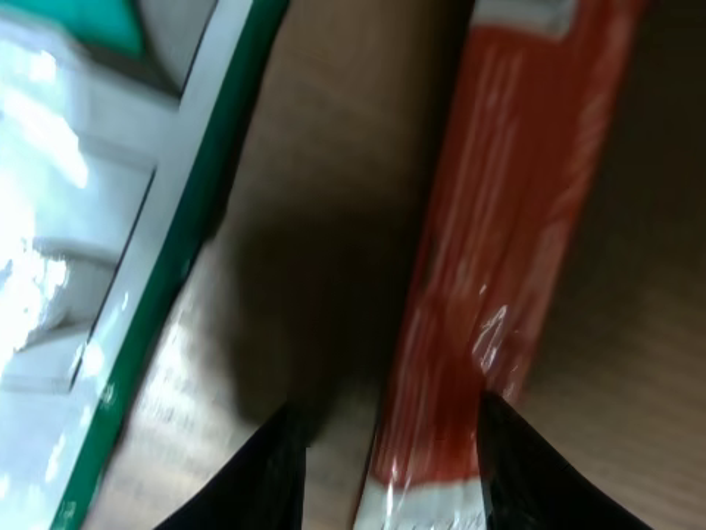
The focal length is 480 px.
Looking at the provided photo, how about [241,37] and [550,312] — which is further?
[550,312]

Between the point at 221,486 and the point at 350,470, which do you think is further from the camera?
the point at 350,470

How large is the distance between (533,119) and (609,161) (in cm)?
2.2

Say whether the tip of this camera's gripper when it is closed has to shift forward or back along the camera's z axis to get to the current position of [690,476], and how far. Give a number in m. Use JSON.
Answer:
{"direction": "forward", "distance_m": 0.019}

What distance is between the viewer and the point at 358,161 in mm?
83

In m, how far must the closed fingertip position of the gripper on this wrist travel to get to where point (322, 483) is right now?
0.018

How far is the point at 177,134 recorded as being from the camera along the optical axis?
68 mm

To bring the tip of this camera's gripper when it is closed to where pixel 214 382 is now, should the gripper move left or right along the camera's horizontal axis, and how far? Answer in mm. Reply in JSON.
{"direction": "left", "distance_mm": 31}

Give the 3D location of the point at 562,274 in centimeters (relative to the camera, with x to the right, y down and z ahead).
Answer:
(4.2, 0.2, 9.4)

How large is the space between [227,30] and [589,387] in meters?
0.098

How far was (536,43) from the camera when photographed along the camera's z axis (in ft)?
0.246

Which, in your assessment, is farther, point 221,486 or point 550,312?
point 550,312

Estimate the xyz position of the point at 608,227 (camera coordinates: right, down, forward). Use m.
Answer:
(0.051, -0.007, 0.092)

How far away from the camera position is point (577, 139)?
8.1cm

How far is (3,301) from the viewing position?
0.070 m

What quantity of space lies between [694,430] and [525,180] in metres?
0.080

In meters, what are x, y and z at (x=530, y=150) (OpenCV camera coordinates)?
(0.030, -0.020, 0.080)

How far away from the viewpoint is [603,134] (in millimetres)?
82

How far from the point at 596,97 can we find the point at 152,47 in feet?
0.229

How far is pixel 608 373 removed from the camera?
10.2 centimetres

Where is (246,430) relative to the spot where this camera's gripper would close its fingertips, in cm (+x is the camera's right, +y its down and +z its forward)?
(-2.6, -0.1, 0.2)

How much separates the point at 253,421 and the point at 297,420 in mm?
10

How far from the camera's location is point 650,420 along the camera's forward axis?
10.7cm

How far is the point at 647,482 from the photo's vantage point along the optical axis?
0.369 ft

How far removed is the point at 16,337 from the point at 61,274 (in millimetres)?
12
